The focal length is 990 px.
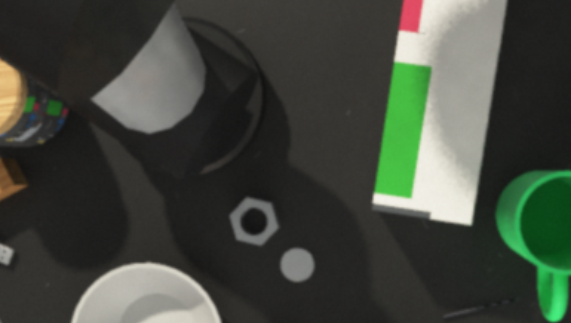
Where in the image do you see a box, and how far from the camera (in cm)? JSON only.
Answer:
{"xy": [445, 62], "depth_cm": 65.9}

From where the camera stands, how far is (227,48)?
71.5 cm

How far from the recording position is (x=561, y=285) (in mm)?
628

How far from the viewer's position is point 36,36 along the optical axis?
1.042 feet

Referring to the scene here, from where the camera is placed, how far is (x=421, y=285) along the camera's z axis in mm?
733

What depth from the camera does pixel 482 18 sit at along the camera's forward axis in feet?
2.154

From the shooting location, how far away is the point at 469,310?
2.381 ft

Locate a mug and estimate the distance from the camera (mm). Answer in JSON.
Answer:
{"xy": [558, 228], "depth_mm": 719}

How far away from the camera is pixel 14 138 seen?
696 mm

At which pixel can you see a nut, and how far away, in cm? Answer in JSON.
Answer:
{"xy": [241, 227], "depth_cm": 73.1}

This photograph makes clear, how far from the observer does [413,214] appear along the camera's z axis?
660 millimetres
